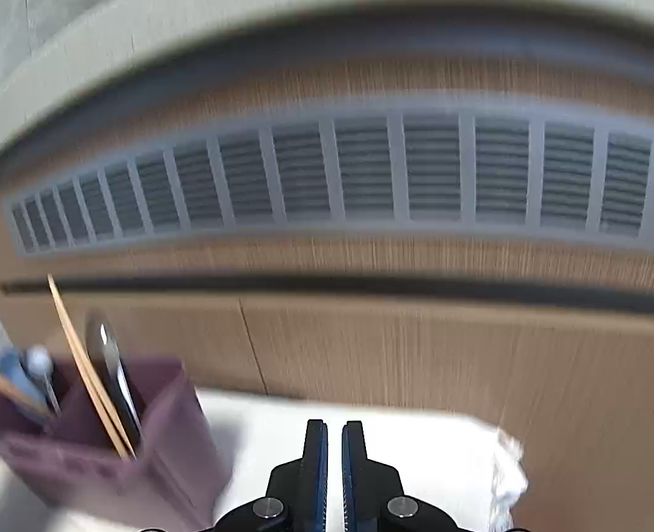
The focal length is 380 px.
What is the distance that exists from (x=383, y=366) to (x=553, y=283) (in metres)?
0.134

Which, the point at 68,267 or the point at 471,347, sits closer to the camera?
the point at 471,347

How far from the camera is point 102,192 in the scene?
0.271m

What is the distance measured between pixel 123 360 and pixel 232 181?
13.5 centimetres

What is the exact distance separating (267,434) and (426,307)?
0.509 feet

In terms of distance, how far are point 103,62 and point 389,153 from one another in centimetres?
19.3

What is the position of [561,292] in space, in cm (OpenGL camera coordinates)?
(14.7, -1.2, -20.9)

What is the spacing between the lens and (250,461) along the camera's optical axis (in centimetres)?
25.0

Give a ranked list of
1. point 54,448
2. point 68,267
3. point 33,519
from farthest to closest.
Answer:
point 68,267, point 33,519, point 54,448

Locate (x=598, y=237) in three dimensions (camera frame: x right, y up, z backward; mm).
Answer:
(156, 23, -183)

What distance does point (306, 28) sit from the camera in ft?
0.602

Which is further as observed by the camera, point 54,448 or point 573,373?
point 573,373

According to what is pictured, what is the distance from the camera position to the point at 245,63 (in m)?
0.201

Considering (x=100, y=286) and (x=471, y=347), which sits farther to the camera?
(x=100, y=286)

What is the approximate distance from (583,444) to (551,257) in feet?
0.592

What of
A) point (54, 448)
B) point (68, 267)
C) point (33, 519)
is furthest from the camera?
point (68, 267)

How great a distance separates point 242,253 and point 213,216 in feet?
0.107

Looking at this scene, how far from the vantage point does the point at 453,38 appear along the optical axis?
0.543 feet

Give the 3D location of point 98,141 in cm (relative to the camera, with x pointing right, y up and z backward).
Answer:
(-17.6, 10.5, -25.1)

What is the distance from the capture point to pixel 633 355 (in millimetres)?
201

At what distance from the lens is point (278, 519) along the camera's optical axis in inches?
2.58

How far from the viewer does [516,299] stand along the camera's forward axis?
22.2 cm

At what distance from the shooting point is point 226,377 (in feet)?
1.070
